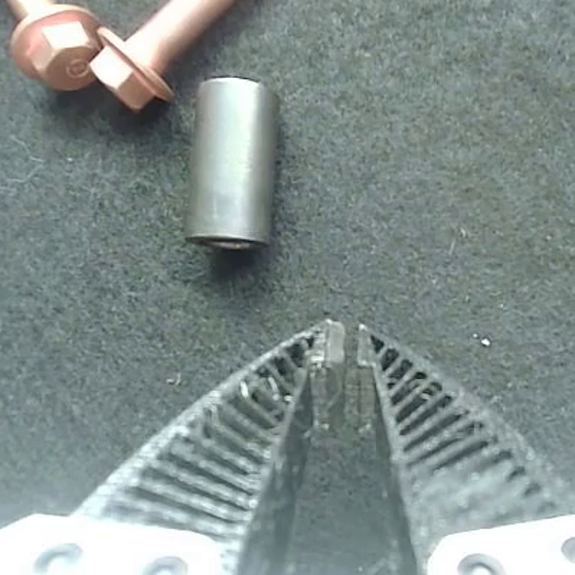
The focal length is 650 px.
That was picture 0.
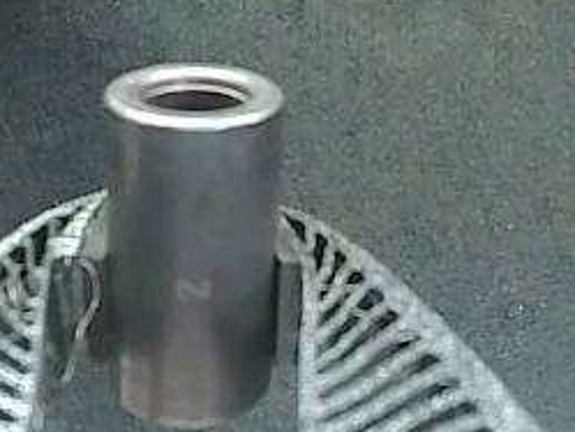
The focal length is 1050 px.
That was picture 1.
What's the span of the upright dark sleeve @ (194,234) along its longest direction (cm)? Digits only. 4.2
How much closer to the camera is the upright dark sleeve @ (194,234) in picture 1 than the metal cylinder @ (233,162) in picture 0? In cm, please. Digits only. 3.0
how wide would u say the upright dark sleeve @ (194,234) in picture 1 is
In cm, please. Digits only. 1.9
